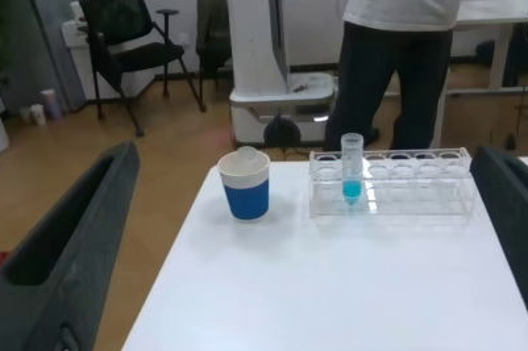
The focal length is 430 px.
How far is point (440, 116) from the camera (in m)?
1.918
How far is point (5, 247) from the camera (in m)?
1.829
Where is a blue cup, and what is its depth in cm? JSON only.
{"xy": [245, 164], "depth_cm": 64.7}
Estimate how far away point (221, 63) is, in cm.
309.1
